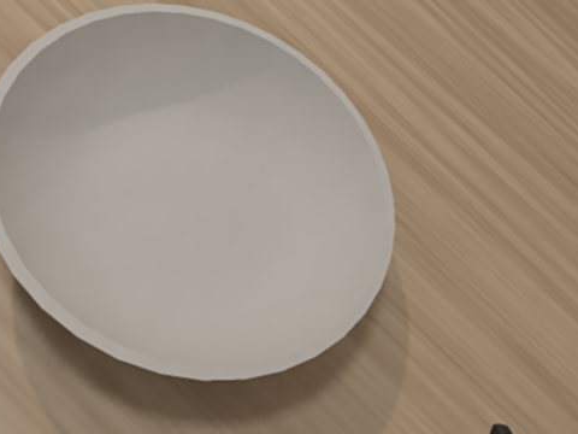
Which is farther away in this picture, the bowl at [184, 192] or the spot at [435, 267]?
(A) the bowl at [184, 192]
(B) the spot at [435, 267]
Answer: B
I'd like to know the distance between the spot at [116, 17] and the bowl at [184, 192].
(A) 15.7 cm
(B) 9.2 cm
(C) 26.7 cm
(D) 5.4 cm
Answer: D
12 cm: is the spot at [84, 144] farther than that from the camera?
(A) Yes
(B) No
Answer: A
